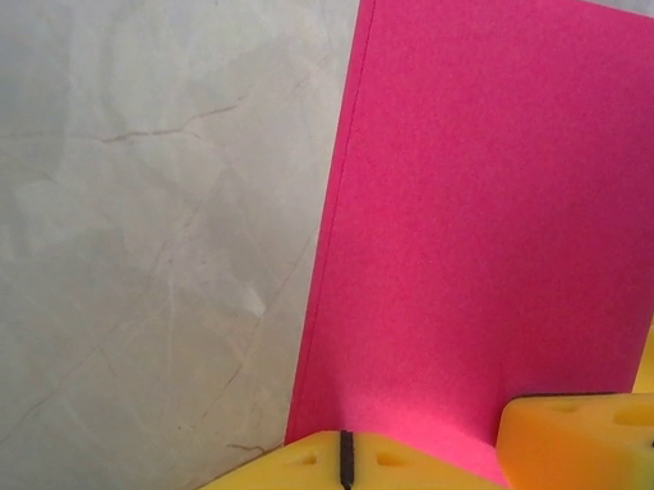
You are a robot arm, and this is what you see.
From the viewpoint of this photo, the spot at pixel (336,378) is 0.086 meters away.
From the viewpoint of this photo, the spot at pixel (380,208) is 0.081 meters away.
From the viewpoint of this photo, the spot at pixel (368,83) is 0.077 meters away.
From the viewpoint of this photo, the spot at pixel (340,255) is 0.081 meters away.
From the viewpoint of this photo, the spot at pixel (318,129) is 0.075 meters away.
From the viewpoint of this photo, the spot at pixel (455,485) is 0.068 meters away.
